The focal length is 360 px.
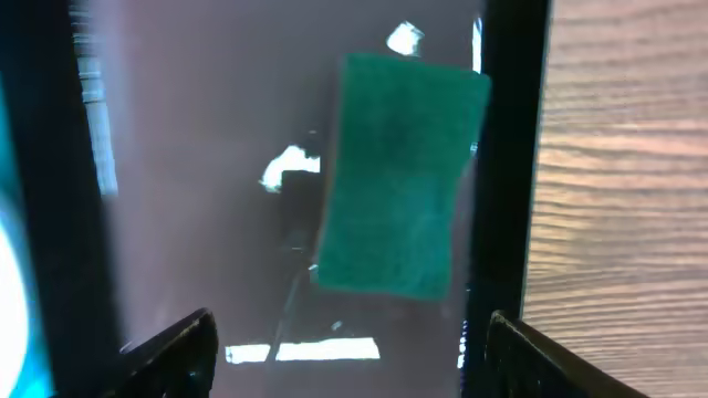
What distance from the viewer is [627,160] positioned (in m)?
0.166

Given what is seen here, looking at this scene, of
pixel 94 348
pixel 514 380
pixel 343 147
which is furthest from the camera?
pixel 94 348

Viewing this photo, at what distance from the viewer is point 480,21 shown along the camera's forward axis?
0.491ft

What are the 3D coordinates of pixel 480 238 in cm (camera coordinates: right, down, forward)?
(6.1, 1.9, 16.7)

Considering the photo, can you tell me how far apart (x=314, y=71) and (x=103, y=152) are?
0.100 metres

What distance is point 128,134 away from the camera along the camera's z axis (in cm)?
15.6

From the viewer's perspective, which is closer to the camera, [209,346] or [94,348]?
[209,346]

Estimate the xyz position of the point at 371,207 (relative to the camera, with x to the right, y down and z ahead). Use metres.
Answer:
(0.008, 0.004, 0.138)

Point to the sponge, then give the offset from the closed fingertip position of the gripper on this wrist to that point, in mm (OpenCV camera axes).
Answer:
[401,176], offset (19, -43, 41)

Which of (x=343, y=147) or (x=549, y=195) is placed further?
(x=549, y=195)

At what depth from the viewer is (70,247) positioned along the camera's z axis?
15.3 cm

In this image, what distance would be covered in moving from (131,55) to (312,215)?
0.335 feet

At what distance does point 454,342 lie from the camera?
0.179 meters

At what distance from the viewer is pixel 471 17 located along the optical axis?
149 millimetres

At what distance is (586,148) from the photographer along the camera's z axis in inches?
6.46

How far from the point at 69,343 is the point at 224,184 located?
9.8 centimetres

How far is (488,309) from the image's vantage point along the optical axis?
6.88 inches

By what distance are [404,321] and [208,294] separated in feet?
0.314
